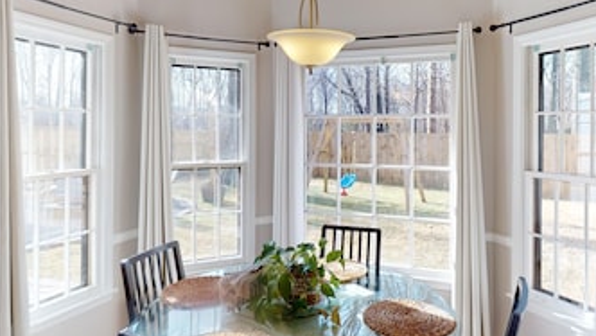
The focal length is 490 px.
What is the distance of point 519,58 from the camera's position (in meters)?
3.10

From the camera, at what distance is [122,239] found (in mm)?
3549

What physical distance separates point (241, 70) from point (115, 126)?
1.08m

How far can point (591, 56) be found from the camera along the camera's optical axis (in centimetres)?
272

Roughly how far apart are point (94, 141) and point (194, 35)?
108 centimetres

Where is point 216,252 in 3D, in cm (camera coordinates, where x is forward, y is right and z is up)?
(398, -64, -68)

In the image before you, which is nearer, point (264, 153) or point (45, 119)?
point (45, 119)

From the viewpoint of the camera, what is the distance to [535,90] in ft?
10.1

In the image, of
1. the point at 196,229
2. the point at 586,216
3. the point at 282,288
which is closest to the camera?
the point at 282,288

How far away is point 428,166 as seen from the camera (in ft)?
11.7

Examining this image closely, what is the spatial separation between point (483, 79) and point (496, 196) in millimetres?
828

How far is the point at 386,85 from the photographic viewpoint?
370 cm

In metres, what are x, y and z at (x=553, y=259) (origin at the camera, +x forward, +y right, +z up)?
(2.97, 1.65, -0.59)

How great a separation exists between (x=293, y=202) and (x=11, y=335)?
2.05m

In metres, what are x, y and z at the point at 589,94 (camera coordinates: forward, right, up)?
(2.74, 1.73, 0.44)

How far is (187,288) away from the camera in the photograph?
8.26 feet

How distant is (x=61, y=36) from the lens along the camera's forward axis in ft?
10.3

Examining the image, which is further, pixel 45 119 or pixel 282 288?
pixel 45 119

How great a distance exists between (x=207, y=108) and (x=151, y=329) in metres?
2.15

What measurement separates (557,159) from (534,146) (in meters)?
0.19

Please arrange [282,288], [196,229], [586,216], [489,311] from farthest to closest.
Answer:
[196,229] > [489,311] > [586,216] > [282,288]

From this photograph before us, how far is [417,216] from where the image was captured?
364 cm

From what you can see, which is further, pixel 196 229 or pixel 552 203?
pixel 196 229
